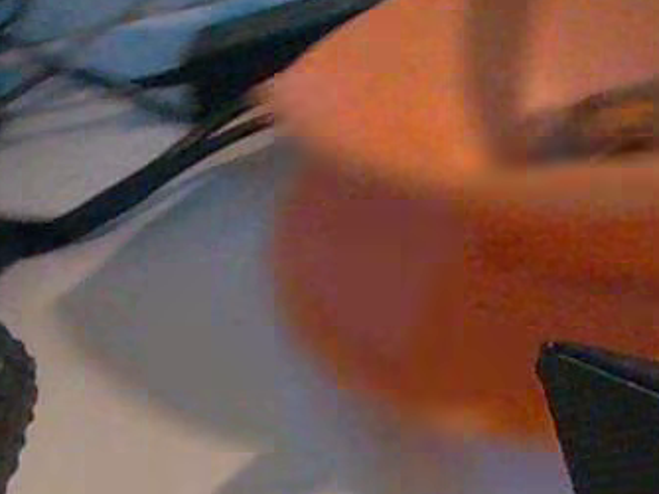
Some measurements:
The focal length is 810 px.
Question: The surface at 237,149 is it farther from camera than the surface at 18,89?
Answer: Nope.

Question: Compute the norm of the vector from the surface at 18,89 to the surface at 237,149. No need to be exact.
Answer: Best guess: 18 centimetres.

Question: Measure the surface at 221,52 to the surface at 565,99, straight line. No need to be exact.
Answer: My estimate is 18 centimetres.

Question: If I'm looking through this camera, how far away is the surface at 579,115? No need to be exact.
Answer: 27 centimetres or so.

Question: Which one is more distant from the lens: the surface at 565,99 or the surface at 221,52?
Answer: The surface at 221,52 sits farther back.

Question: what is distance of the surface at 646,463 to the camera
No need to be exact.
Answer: Maybe 8 centimetres.

